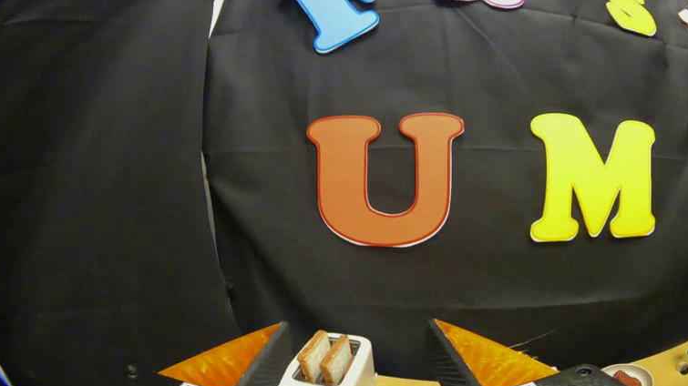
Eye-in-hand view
Determine whether the point at (214, 144) or the white toaster at (360, 370) is closer to the camera.
Answer: white toaster at (360, 370)
What depth does the camera see the point at (559, 313) at? Give it in cm. Number only.
Answer: 44.1
Estimate how far from the lens the point at (248, 352) is. Give it in cm. Number only.
Answer: 10.5
Determine whether the point at (611, 125) is positioned farther from the camera than the point at (196, 249).
Answer: no
what's the real distance the point at (611, 125) to the white toaster at (360, 370)
Give it in cm. Number only.
Answer: 70.9
Depth of the point at (329, 286) from the viewer? Give it in cm. Number only.
Answer: 59.5
